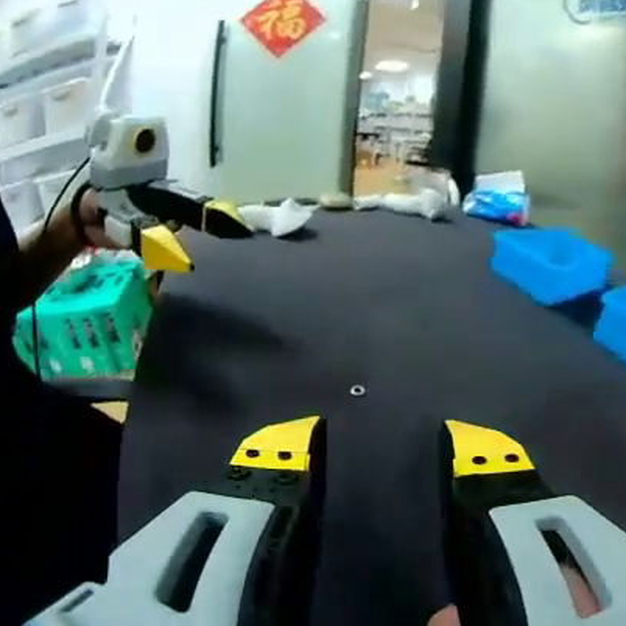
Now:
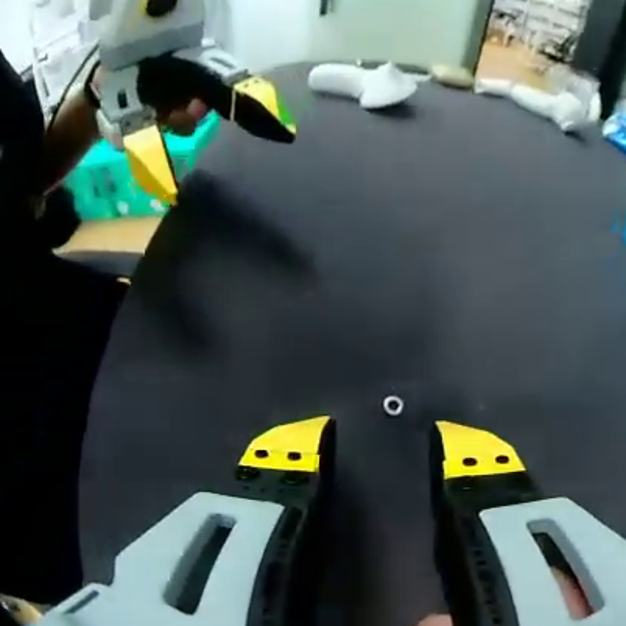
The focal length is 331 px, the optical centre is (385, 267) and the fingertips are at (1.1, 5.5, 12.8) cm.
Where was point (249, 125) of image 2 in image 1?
[219, 232]
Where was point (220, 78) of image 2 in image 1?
[191, 199]
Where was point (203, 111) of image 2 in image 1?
[177, 228]
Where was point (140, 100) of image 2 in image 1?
[140, 210]
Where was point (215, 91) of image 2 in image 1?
[189, 209]
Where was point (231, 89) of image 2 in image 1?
[202, 206]
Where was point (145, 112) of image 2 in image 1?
[149, 217]
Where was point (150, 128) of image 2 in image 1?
[157, 226]
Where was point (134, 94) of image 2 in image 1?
[133, 206]
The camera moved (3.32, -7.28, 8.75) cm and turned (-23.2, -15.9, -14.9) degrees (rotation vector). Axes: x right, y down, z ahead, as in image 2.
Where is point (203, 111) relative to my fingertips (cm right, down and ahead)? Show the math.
Match in image 1: (177, 228)
Lens distortion: large, but it has little effect on this depth
Without the rotation = (177, 228) rotated by (23.2, 15.9, 14.9) degrees = (301, 47)
Shift in x = 301 - 203 = 98 px
Pixels from centre = 301 - 385 = -84 px
Depth = (focal length * move right - pixels from centre * move ahead) / shift = (331 * 3.32 - (-84) * 8.75) / 98 = (1098.92 - (-735)) / 98 = 1833.92 / 98 = 18.7 cm
Right of the camera ≈ -12.7 cm
Down from the camera ≈ -10.9 cm
Offset = (right, down, depth) - fingertips = (-12.7, -10.9, 18.7) - (1.1, 5.5, 12.8) = (-13.8, -16.4, 5.9) cm
Between the fingers? no
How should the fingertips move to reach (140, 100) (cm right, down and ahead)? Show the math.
Match in image 1: (140, 210)
Lens distortion: too large to triangulate
Depth by eye ≈ 15.2 cm
Right of the camera ≈ -16.1 cm
Down from the camera ≈ -11.0 cm
Offset = (right, down, depth) - fingertips = (-16.1, -11.0, 15.2) - (1.1, 5.5, 12.8) = (-17.2, -16.5, 2.4) cm
Between the fingers? no
